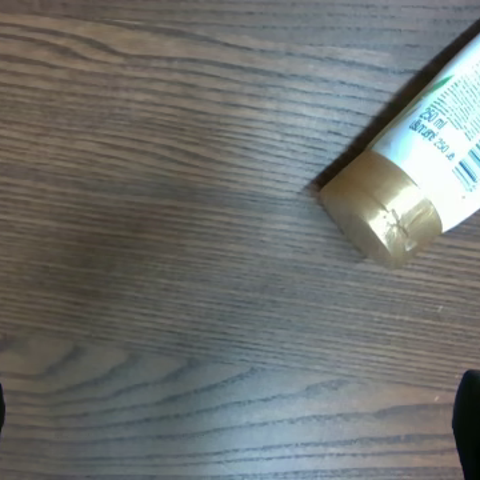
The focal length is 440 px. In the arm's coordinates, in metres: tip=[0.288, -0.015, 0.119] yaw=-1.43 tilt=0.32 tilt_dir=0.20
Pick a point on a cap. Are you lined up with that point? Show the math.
Cap: at (378, 206)
Going straight down, the gripper lands at: (224, 273)
Gap right in the image: about 0.060 m
Gap up in the image: about 0.038 m
Image right, in the arm's axes = (cos(yaw), sin(yaw)) = (cos(-1.43), sin(-1.43)) = (0.140, -0.990)
Image up, in the arm's axes = (-sin(yaw), cos(yaw)) = (0.990, 0.140)
Move = gap right * image right + gap up * image up = 0.060 * (0.140, -0.990) + 0.038 * (0.990, 0.140) = (0.046, -0.054) m
Target = tip + move = (0.288, -0.015) + (0.046, -0.054) = (0.334, -0.069) m
Length of the move = sqrt(0.046^2 + (-0.054)^2) = 0.071 m
Lined up (within 0.02 m)? 0.071 >= 0.02, so no
